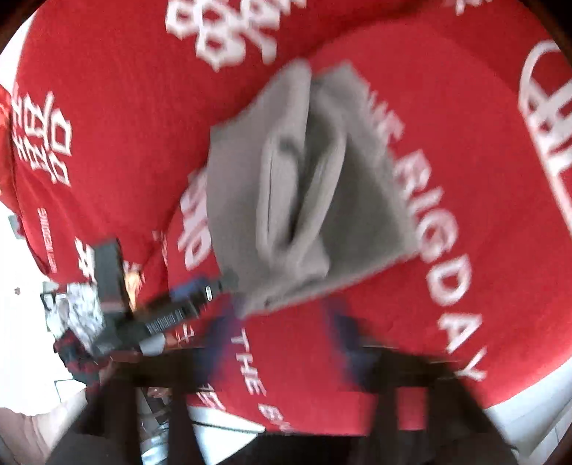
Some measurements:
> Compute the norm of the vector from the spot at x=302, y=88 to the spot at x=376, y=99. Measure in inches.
Looks like 3.1 in.
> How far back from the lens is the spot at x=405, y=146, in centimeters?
Somewhere near 17.7 cm.
